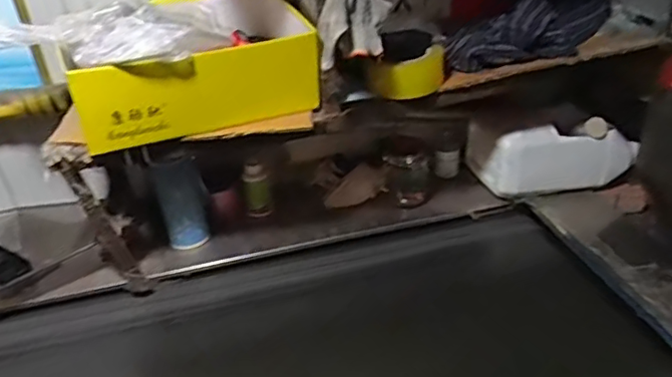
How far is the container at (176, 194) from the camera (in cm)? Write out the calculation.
Endpoints: (169, 153), (197, 247)
Actual size ≈ 17.1 cm
Size in the image = √((197 − 169)² + (247 − 153)²) = 98 px
Focal length ≈ 610 px
Depth = focal length × actual size / size in the image = 610 × 17.1 / 98 = 106.4 cm
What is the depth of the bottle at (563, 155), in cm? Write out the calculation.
Endpoints: (466, 159), (634, 161)
Actual size ≈ 33.3 cm
Size in the image = √((634 − 466)² + (161 − 159)²) = 168 px
Depth = focal length × actual size / size in the image = 610 × 33.3 / 168 = 120.9 cm
